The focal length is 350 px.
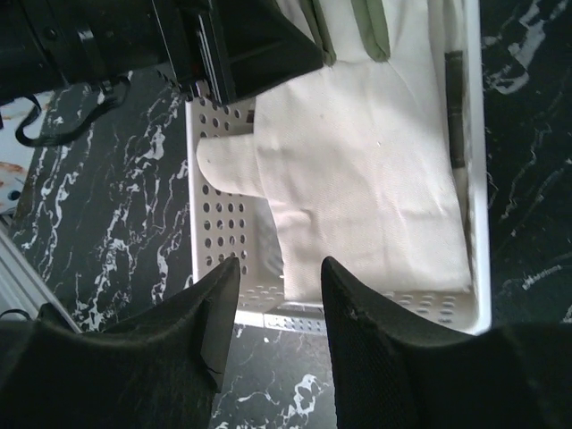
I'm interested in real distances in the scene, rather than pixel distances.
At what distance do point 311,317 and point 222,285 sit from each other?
134 mm

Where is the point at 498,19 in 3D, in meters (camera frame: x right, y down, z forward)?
(0.155, -0.146, 0.254)

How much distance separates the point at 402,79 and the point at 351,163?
0.207 ft

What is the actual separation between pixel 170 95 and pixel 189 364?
15.53 inches

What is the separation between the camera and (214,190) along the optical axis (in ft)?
0.958

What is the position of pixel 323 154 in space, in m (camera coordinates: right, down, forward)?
(0.027, -0.047, 0.255)

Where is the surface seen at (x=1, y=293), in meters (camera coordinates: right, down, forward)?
(-0.491, 0.129, 0.596)

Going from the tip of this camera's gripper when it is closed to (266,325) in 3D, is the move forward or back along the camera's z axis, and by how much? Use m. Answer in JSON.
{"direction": "forward", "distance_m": 0.095}

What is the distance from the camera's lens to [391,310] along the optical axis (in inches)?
3.50

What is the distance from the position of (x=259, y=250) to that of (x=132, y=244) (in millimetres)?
191

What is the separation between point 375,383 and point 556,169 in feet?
0.832

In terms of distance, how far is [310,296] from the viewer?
0.256 m

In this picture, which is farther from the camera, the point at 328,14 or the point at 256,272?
the point at 256,272

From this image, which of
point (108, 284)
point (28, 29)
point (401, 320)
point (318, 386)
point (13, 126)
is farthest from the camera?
point (13, 126)

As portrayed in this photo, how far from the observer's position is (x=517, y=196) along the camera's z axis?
0.251 metres

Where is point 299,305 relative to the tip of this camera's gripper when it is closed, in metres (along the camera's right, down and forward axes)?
(0.012, 0.044, 0.108)

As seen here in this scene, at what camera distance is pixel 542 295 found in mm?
245

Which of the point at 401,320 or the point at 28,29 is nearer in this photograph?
the point at 401,320

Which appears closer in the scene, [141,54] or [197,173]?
[141,54]

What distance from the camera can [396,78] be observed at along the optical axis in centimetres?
22.4

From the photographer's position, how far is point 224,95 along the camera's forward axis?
195mm

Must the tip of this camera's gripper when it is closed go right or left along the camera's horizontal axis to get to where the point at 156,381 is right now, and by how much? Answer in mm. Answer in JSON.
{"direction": "left", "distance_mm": 17}

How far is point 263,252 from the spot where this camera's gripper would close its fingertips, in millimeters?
199

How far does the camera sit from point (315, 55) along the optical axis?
230 mm

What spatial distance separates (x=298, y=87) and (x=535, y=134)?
0.171 meters

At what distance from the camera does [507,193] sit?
0.831 ft

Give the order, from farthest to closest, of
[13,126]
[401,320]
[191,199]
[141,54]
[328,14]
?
1. [13,126]
2. [191,199]
3. [328,14]
4. [141,54]
5. [401,320]
